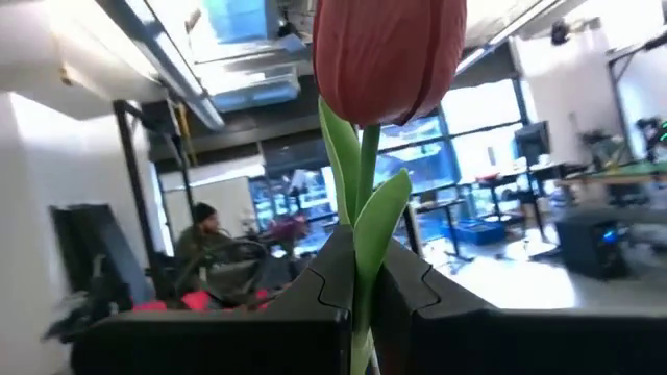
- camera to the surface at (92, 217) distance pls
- 3.65 m
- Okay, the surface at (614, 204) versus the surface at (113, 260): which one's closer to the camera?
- the surface at (614, 204)
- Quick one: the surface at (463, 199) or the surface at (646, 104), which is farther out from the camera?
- the surface at (463, 199)
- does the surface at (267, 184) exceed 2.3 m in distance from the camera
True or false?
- true
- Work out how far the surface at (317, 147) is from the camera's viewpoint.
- 4.79 m
